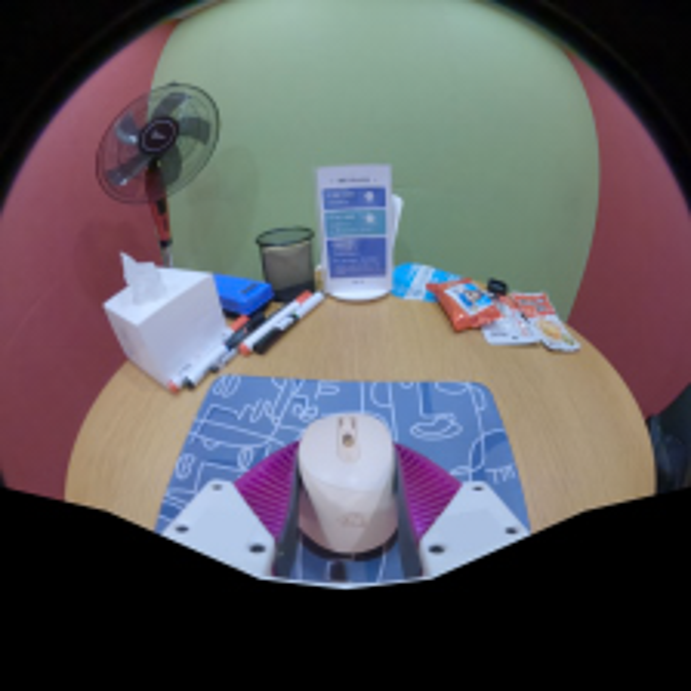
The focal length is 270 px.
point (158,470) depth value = 0.184 m
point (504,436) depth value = 0.213 m
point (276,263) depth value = 0.372 m
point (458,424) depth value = 0.229 m
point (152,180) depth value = 0.569 m
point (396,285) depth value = 0.447 m
